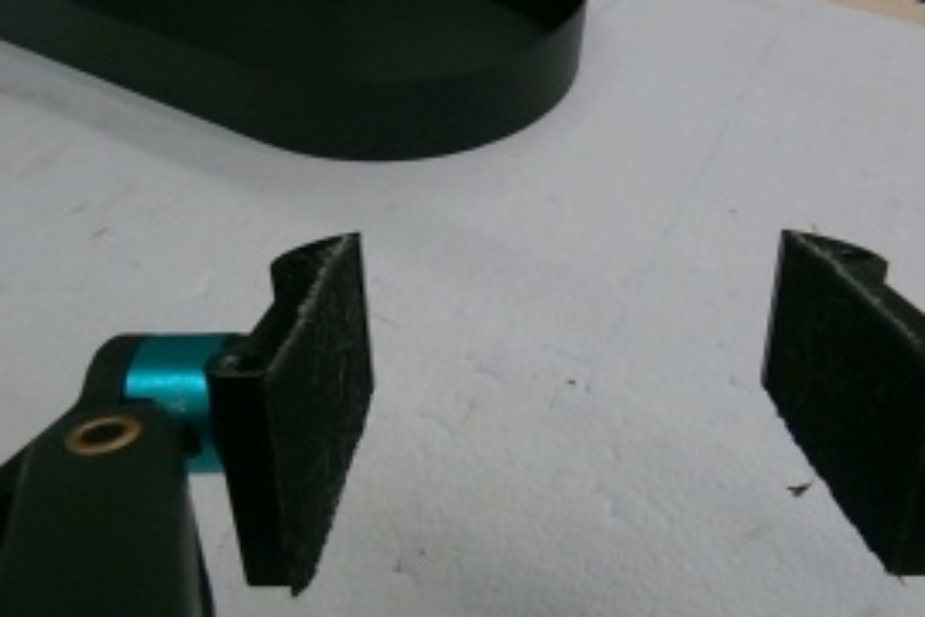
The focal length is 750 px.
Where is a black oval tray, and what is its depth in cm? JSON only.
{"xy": [368, 39], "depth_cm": 29.8}
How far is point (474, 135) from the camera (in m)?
0.248
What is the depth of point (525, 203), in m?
0.234
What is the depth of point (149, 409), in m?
0.075
